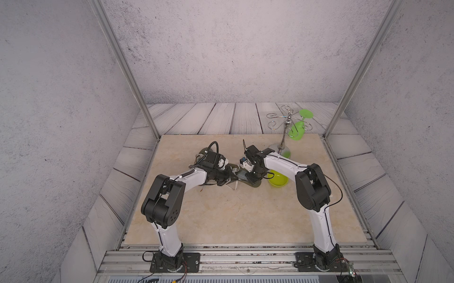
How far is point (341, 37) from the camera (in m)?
0.81
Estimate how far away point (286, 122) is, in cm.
91.3
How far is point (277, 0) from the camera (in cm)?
71.9
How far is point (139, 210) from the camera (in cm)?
90.7
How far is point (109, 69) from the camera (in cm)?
79.9
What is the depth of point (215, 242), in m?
0.80
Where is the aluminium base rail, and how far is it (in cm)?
(235, 260), 76.5 cm
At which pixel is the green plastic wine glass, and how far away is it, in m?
(294, 133), 1.034 m
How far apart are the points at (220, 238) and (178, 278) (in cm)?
21.7
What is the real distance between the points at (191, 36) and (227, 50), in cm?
17.2
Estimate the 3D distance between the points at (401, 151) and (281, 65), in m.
0.64
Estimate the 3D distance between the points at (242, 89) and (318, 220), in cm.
75.3
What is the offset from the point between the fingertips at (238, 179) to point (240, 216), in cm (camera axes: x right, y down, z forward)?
1.0, 17.8, -4.4
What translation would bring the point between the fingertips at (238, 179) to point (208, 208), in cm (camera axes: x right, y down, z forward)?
-15.1, 14.4, -1.5
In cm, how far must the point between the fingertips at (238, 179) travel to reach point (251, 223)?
22.3
